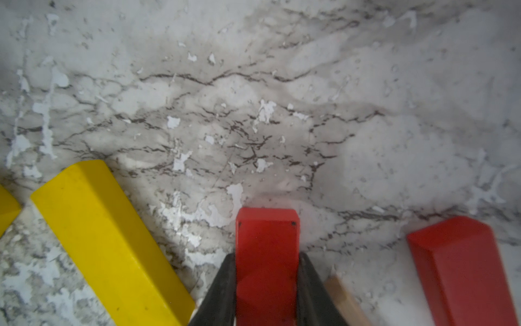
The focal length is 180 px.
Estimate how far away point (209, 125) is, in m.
0.094
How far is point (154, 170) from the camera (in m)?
0.097
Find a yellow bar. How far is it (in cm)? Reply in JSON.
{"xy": [84, 205], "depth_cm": 8.4}
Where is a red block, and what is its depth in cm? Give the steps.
Position in the image: (268, 228)
Endpoints: (236, 266), (297, 267)
Size in pixels = sqrt((297 - 236)^2 + (267 - 266)^2) = 61 px
Actual size: about 2.7 cm
Depth = focal length * actual size / size in pixels = 180 * 2.7 / 61 = 8.0 cm
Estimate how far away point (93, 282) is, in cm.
8.8
